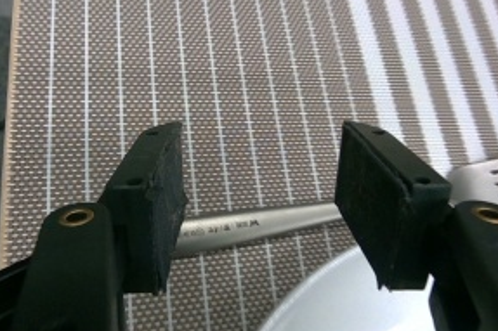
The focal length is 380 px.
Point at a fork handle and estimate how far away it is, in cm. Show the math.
Pixel: (212, 231)
Endpoints: (251, 210), (258, 239)
Size in the image = √((258 − 251)² + (239 − 210)²) = 30 px
Actual size ≈ 1.1 cm
Distance = focal length × actual size ÷ size in the image = 380 × 1.1 ÷ 30 = 13.9 cm
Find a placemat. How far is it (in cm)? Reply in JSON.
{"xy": [255, 49], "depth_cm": 17.8}
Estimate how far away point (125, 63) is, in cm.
16.0
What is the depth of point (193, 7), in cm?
17.7
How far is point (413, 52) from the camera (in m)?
0.20
